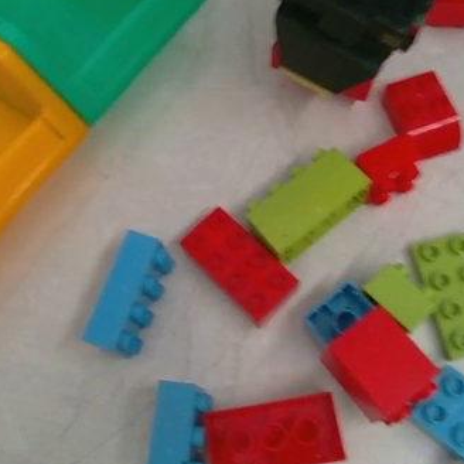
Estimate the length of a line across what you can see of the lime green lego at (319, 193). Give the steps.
Physical size ≈ 6.5 cm
Edge pixels: (263, 239), (354, 165)
Size in the image = √((354 - 263)² + (239 - 165)²) = 117 px
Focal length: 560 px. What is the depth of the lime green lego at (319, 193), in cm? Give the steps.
Depth = focal length × physical size / size in the image = 560 × 6.5 / 117 = 31.1 cm
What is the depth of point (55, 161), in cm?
33.1
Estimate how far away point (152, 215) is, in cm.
34.1
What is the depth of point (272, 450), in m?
0.26
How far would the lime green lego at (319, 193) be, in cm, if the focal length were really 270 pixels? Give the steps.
Depth = focal length × physical size / size in the image = 270 × 6.5 / 117 = 15.0 cm
